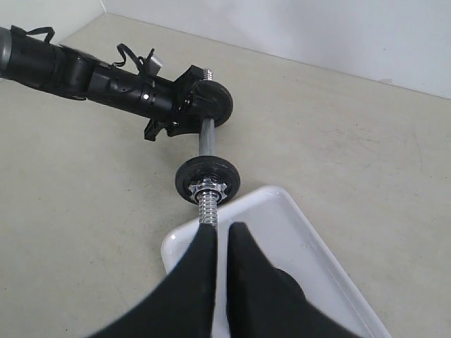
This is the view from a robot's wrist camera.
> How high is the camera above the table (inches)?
approximately 17 inches
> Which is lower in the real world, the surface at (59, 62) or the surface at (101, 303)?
the surface at (101, 303)
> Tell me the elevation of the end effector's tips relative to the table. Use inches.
approximately 13 inches
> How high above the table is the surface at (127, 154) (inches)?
approximately 0 inches
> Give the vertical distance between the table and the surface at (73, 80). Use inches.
approximately 9 inches
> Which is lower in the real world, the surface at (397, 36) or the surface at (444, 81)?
the surface at (444, 81)
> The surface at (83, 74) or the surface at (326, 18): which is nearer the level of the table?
the surface at (326, 18)
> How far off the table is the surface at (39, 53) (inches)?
approximately 11 inches
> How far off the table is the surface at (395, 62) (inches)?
approximately 2 inches
